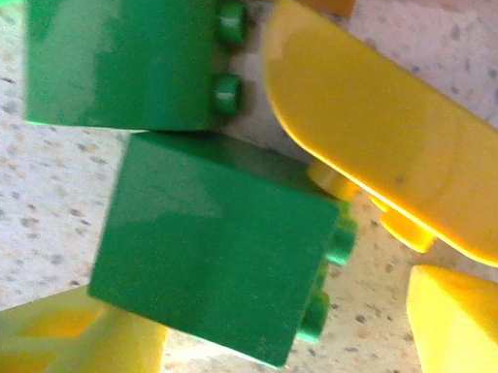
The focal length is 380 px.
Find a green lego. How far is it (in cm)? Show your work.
Pixel: (133, 33)
Opposite edges: (28, 29), (242, 43)
Size in pixels = sqrt((242 - 28)^2 + (43 - 29)^2) = 214 px
True size: about 4.0 cm
Depth = focal length * true size / size in pixels = 380 * 4.0 / 214 = 7.1 cm
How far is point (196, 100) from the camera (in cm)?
7.6
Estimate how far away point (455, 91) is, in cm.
8.7
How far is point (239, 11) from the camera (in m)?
0.080
